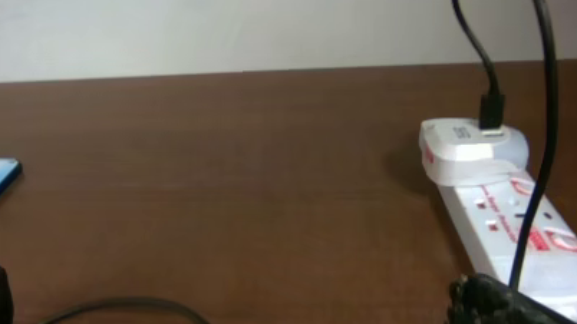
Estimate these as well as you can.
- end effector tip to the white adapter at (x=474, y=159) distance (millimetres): 295
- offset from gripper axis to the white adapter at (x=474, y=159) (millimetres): 169 to the right, then 93 down
